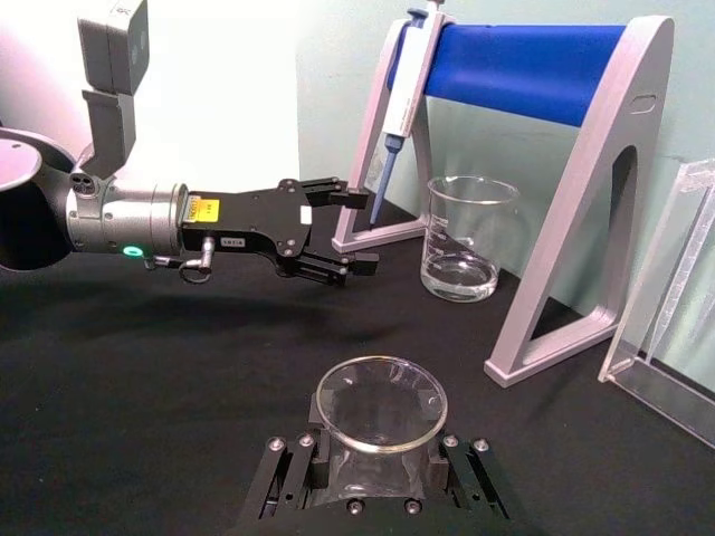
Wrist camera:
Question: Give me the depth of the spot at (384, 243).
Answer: Approx. 60.4cm

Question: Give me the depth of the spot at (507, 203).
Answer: Approx. 42.6cm

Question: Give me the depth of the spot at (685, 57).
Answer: Approx. 33.8cm

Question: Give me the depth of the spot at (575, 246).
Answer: Approx. 45.8cm

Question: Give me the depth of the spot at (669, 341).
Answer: Approx. 38.8cm

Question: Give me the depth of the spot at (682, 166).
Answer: Approx. 29.1cm

